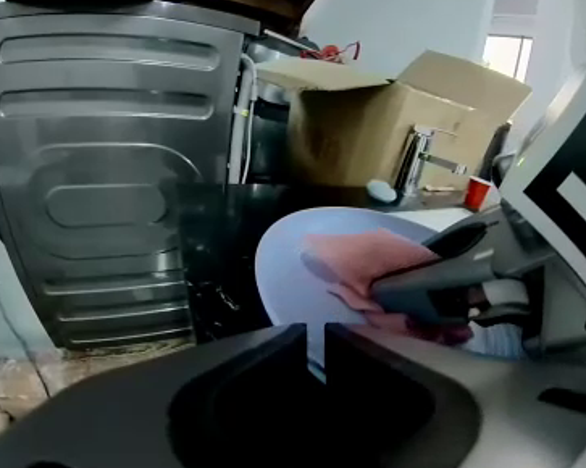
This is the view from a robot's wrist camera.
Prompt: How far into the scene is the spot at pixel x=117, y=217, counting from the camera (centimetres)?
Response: Around 45.0cm.

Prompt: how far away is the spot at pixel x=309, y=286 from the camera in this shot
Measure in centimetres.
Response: Around 19.8cm.

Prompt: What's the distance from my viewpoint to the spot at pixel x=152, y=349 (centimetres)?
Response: Around 66.5cm.

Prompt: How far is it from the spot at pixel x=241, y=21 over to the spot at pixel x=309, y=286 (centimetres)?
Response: Around 47.6cm.

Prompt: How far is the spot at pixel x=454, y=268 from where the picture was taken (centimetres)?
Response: Around 11.3cm.

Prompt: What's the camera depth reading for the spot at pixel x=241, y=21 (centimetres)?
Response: Around 35.5cm.

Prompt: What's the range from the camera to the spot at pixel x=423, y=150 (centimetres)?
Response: Around 49.3cm.

